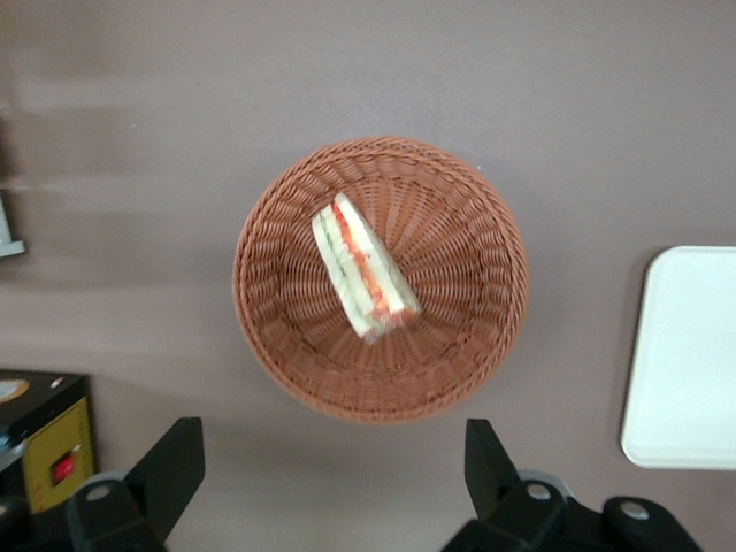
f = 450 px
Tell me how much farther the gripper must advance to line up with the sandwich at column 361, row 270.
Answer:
Approximately 236 millimetres.
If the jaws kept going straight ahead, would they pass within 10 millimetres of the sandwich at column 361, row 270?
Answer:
No.
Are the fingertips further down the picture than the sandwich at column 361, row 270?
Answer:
Yes.
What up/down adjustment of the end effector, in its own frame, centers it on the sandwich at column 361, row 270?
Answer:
24 millimetres up.
